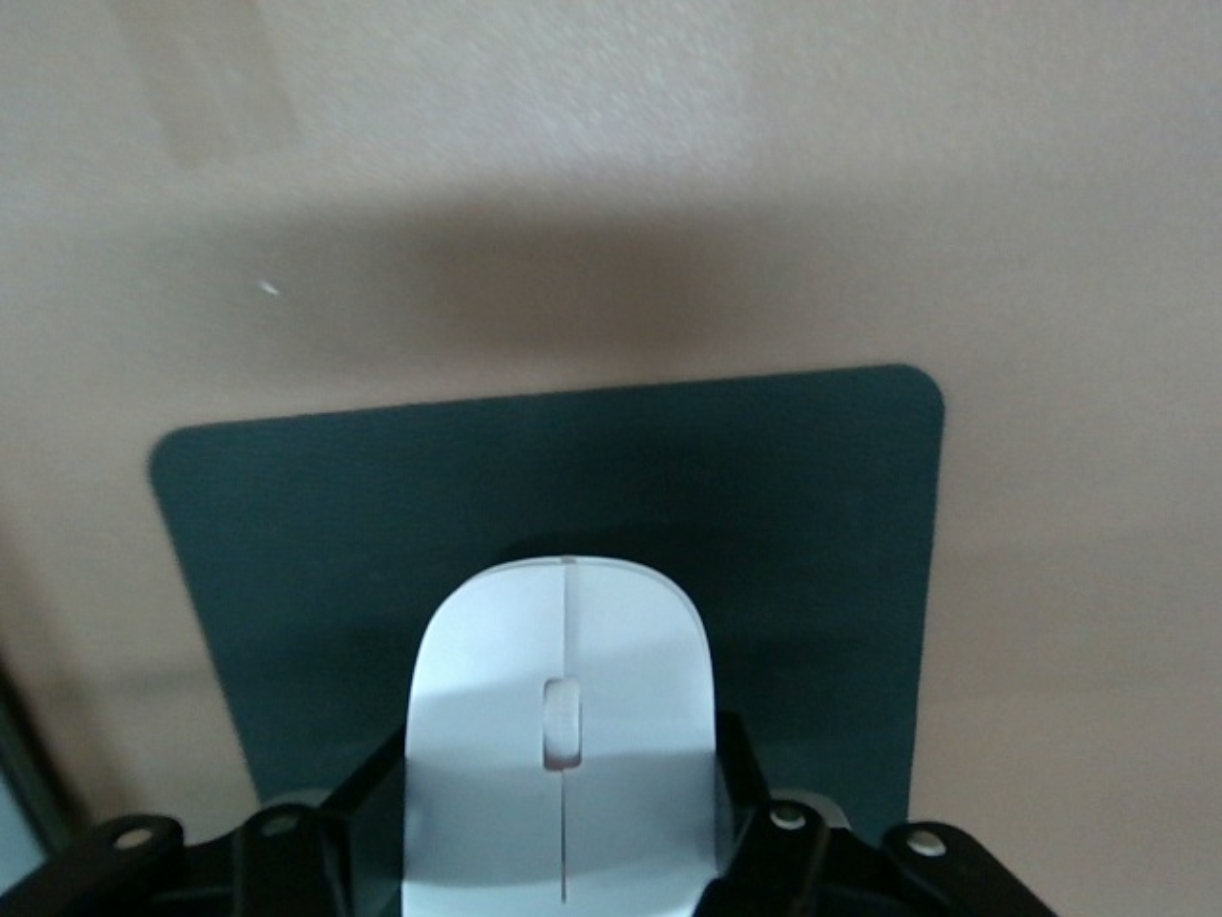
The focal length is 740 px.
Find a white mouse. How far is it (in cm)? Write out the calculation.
Position in the image: (562, 749)
Endpoints: (407, 737), (715, 737)
Size in the image = 715 - 407 = 308 px
Real size ≈ 5.8 cm
Depth = focal length × real size / size in the image = 740 × 5.8 / 308 = 13.9 cm
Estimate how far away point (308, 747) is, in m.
0.178
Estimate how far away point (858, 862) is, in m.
0.109
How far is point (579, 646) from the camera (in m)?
0.142
